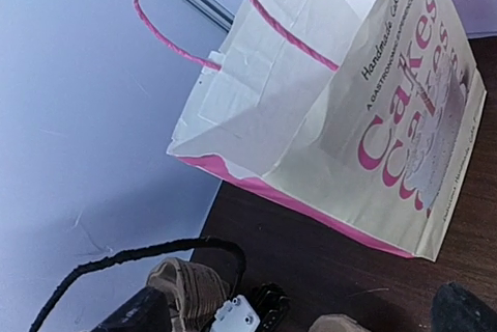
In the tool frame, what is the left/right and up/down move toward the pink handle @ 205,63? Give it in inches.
2.8 in to the left, 0.9 in up
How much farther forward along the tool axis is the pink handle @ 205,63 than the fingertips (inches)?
7.7 in
